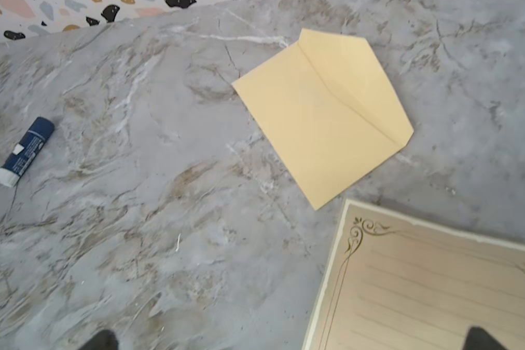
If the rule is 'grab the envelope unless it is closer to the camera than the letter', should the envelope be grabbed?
Yes.
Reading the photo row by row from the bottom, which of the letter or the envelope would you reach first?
The letter.
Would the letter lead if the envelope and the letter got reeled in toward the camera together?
Yes.
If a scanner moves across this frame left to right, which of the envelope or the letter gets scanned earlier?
The envelope.
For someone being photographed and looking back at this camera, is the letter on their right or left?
Left.
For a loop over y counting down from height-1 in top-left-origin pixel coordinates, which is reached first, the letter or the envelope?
The letter.
